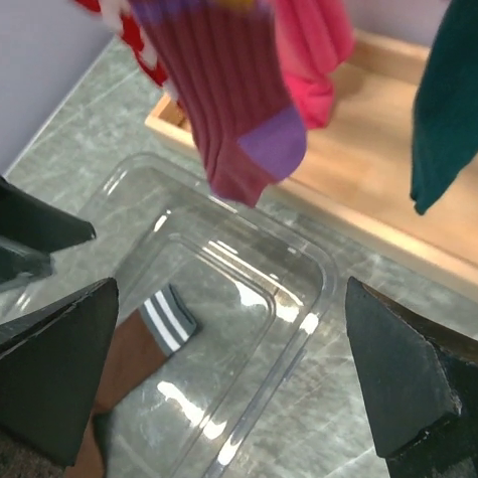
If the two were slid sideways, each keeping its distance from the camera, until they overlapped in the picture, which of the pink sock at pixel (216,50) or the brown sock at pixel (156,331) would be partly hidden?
the brown sock
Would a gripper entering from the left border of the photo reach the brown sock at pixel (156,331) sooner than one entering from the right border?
yes
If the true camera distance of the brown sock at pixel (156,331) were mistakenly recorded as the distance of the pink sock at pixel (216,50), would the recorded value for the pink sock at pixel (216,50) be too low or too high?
too high
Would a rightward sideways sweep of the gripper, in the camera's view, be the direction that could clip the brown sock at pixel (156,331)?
no
